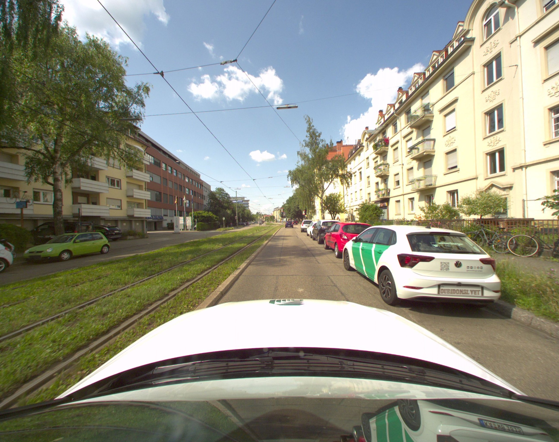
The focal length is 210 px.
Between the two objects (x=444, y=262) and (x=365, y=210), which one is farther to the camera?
(x=365, y=210)

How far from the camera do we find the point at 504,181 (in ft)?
43.0

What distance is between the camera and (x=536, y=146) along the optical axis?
1135 centimetres

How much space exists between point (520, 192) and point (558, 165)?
2.07m

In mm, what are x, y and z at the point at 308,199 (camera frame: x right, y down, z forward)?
(4701, -3659, 38769)

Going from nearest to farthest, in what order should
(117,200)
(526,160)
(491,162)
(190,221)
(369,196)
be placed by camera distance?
(526,160) → (491,162) → (117,200) → (369,196) → (190,221)

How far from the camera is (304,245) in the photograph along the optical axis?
42.5 ft

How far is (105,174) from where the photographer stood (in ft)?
88.9

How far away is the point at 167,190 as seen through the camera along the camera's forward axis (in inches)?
2328

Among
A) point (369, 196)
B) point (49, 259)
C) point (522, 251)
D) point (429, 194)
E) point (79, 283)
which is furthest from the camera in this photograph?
point (369, 196)

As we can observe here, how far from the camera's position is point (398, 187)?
2542 centimetres

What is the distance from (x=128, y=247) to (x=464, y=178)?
89.4 feet

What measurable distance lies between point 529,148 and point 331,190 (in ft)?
125

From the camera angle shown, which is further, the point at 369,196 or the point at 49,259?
the point at 369,196

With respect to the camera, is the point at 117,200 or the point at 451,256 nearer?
the point at 451,256

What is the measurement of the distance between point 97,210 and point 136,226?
8.44 metres

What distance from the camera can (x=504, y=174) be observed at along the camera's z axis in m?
13.0

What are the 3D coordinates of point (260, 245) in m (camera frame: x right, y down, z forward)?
(-1.34, 1.50, 12.45)

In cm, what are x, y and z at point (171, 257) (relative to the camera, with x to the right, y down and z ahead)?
(-473, 156, 880)

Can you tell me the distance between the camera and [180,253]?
9695 mm

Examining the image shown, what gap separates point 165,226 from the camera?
5755 cm

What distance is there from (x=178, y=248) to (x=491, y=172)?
2146 cm

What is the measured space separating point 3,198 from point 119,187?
13.3 m
